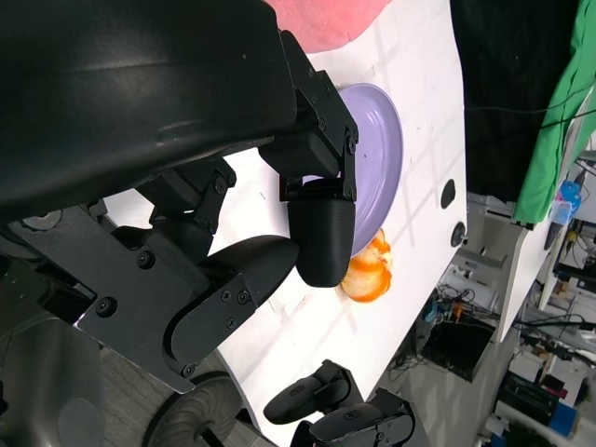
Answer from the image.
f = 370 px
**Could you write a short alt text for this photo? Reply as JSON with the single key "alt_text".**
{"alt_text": "Black robotic fingers reaching over a white table with a purple plate and an orange peel-like item, with a cluttered room behind."}

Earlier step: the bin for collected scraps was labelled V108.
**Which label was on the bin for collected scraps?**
The bin for collected scraps was labelled V108.

**What's the depth of pixel (437,241) in this frame? Tell me briefly.**
Depth: 70.3 cm.

**What is the distance between the camera and pixel (258,190)? Tell me briefly.**
Roughly 33.8 cm from the viewpoint.

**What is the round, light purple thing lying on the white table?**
It is a plate.

**Determine the distance from pixel (510,112) to the plate located at (377,154). Tell me briefly.**
About 57.5 cm apart.

**Let me know the depth of the plate located at (377,154). Tell me briefly.**
Close to 45.4 cm.

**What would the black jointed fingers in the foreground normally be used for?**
Gripping and picking up objects

